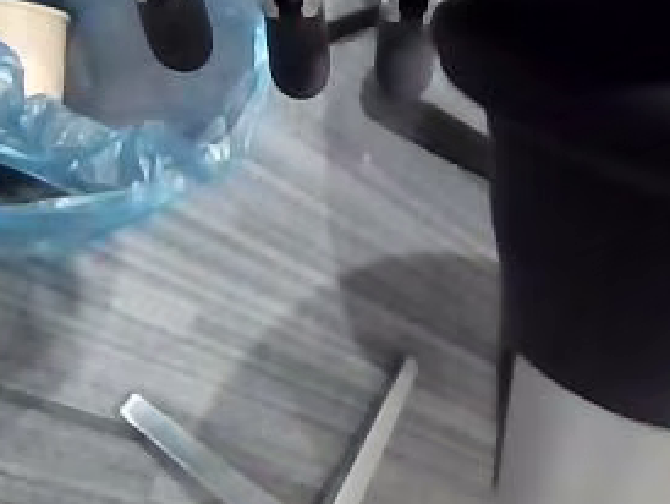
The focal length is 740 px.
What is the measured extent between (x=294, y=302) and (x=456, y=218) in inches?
8.82

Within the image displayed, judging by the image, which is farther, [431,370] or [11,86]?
[431,370]

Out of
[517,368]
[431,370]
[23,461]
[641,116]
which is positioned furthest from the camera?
[431,370]

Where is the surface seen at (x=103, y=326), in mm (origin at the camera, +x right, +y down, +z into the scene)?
(-179, 57, 624)

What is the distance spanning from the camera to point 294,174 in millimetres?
713

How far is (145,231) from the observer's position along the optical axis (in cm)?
63.9

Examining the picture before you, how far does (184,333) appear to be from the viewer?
660mm

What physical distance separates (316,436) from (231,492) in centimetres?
9.7

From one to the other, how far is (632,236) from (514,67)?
0.71 inches

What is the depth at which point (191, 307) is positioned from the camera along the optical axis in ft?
2.176

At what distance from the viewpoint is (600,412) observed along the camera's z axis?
70 mm

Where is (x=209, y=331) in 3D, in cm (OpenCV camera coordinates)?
(-10.7, 6.8, 67.2)

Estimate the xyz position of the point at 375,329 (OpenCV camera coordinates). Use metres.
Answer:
(0.043, 0.079, 0.775)

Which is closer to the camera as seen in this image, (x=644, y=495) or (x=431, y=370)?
(x=644, y=495)

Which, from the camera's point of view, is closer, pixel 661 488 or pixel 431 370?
pixel 661 488

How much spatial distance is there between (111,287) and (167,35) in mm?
490

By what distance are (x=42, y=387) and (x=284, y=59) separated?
48.7 cm

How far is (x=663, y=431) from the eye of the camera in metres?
0.069

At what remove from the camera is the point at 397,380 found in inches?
30.84

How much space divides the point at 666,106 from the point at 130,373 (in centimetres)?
62.1

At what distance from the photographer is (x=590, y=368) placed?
69 millimetres

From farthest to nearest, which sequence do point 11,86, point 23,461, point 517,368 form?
1. point 23,461
2. point 11,86
3. point 517,368

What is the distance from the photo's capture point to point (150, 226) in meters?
0.640
